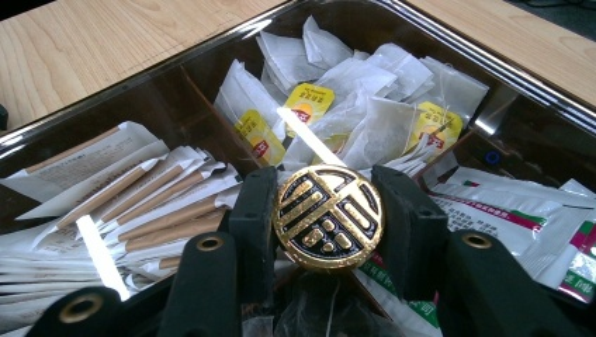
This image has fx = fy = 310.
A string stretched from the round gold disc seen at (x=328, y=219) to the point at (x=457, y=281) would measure 3.4cm.
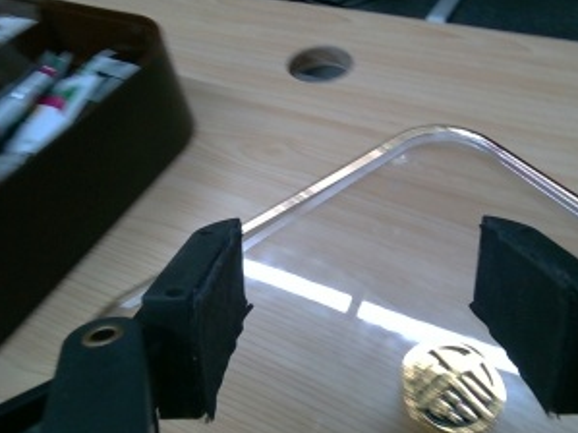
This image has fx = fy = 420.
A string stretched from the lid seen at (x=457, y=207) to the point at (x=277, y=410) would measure 13.5cm.
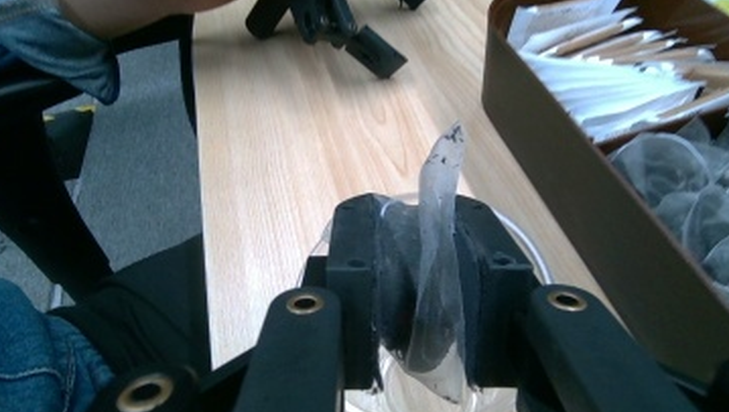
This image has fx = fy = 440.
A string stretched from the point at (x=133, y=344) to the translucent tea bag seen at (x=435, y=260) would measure 28.6cm.
